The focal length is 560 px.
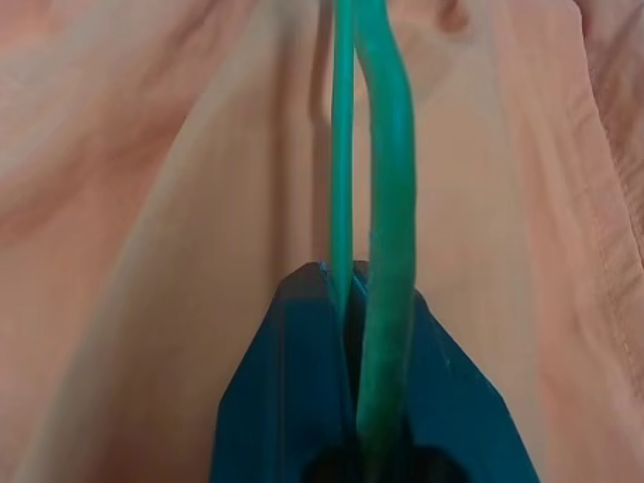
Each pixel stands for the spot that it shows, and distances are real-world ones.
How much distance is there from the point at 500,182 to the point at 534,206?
0.010 m

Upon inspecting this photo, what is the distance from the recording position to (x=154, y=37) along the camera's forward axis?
13.5cm

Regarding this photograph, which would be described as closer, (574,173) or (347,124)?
(347,124)

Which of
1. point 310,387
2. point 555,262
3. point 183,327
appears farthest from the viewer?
point 555,262

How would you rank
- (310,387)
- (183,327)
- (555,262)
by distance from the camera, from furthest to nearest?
(555,262)
(183,327)
(310,387)

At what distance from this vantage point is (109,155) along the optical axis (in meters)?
0.123

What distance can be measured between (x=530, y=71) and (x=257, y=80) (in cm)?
8.0

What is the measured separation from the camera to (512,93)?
148 millimetres

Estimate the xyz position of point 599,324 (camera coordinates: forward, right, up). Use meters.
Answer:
(0.119, 0.058, -0.017)

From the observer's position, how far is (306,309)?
73 mm

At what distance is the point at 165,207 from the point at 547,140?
9.7 cm

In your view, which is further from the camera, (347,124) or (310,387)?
(347,124)

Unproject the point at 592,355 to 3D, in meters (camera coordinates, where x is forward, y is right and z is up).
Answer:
(0.115, 0.055, -0.023)

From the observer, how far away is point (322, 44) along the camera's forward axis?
0.404 feet

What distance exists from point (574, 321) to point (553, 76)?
0.071 metres

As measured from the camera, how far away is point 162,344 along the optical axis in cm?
9.2

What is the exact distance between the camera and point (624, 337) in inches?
4.59

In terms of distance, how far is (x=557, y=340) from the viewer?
11.7cm

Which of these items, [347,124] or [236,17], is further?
[236,17]

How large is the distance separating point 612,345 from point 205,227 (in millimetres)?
86

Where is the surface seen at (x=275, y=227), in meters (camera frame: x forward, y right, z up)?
(0.109, -0.009, 0.003)

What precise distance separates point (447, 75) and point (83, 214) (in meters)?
0.095

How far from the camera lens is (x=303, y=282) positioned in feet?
0.256
